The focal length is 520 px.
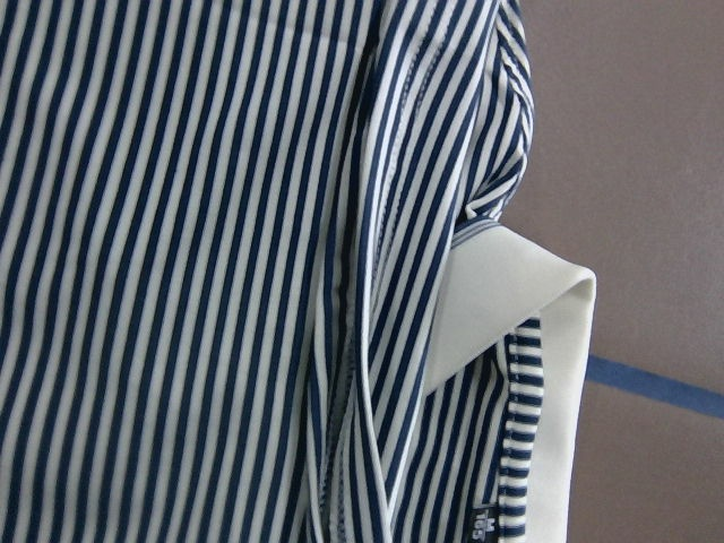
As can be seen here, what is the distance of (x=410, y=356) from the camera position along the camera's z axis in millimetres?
166

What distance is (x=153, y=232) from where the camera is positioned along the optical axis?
0.531ft

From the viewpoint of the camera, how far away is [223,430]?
0.162 m

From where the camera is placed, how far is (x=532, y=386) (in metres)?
0.176

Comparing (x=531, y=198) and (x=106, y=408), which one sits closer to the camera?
(x=106, y=408)

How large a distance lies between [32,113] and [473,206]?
0.142 metres

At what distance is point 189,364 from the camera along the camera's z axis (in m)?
0.161

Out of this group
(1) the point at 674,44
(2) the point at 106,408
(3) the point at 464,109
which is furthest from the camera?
(1) the point at 674,44

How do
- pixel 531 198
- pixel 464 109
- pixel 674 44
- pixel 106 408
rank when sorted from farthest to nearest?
1. pixel 674 44
2. pixel 531 198
3. pixel 464 109
4. pixel 106 408

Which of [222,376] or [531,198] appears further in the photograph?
[531,198]

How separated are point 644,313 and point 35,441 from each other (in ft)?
0.713

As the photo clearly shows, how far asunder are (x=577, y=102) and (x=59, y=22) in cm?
18.5

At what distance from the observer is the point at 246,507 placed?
162 mm

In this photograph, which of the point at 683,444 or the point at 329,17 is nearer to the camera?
the point at 329,17

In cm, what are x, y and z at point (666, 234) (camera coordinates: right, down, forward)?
(12.4, -1.4, 21.3)

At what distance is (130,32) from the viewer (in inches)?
6.50

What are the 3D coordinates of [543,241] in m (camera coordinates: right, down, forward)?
(0.069, -0.011, 0.200)

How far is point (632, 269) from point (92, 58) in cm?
20.8

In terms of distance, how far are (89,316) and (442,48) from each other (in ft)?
0.466

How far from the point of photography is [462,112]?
17.7 cm

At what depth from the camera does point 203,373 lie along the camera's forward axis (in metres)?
0.162

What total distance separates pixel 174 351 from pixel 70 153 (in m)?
0.068

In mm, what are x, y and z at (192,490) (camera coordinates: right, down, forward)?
(-52, 67, 160)
